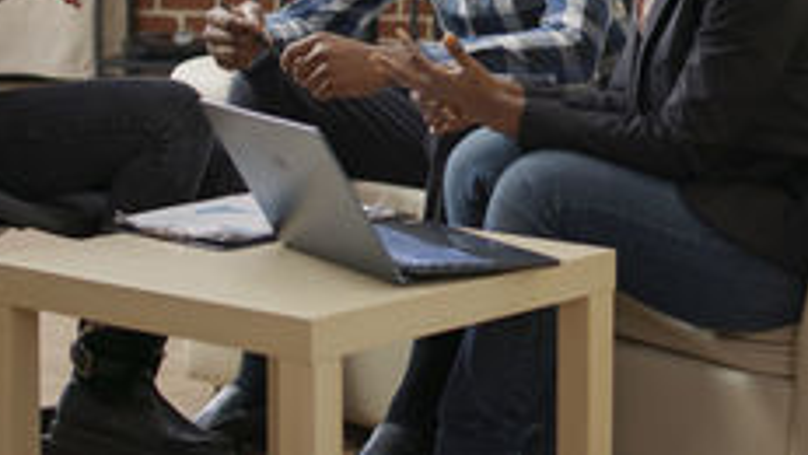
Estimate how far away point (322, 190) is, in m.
2.58
